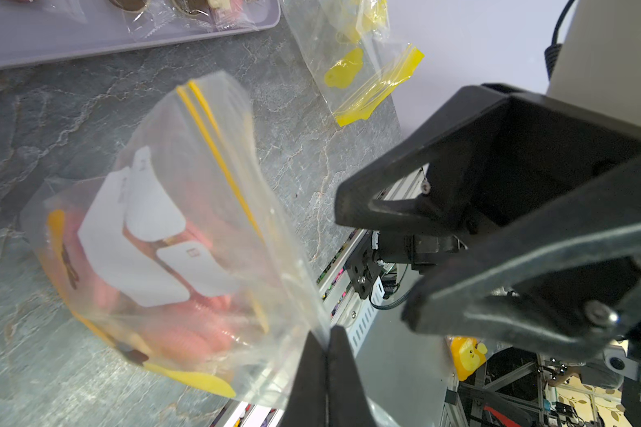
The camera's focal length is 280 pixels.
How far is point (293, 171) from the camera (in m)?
0.355
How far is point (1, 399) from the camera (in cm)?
15.5
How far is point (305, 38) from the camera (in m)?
0.393
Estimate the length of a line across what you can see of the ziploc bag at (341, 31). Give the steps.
True span ≈ 12.9 cm
Edge pixels: (300, 49), (387, 12)
Span in the image = sqrt((387 - 300)^2 + (49 - 12)^2) = 95 px
